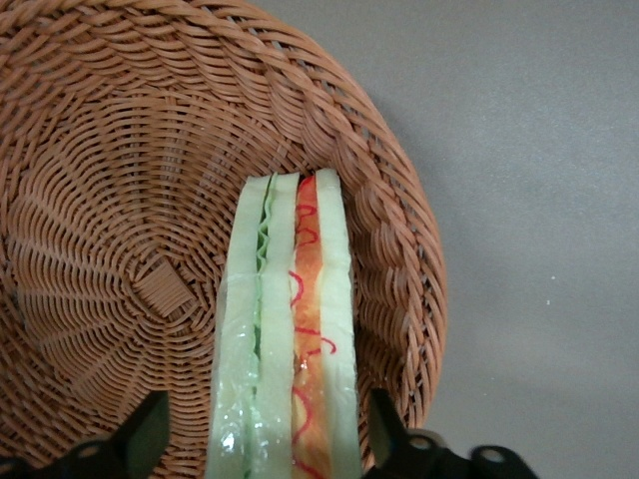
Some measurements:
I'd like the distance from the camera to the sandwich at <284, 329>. 5.3 inches.
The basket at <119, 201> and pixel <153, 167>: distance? 1.1 inches.
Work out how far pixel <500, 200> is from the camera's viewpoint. 7.8 inches.
